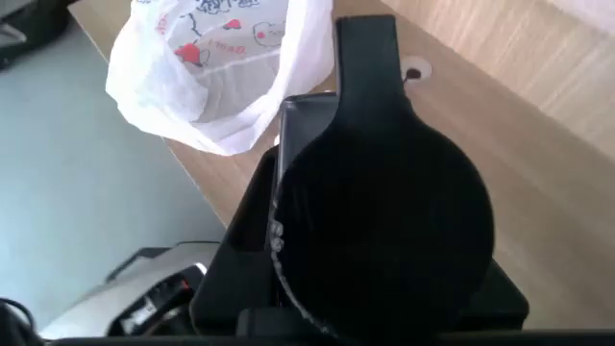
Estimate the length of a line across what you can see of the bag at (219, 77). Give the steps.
True size ≈ 30.7 cm
Endpoints: (108, 77), (326, 77)
Size in pixels = 326 − 108 = 218 px
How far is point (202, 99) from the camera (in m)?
0.508
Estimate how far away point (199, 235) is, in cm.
116.0
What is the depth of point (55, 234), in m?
1.159
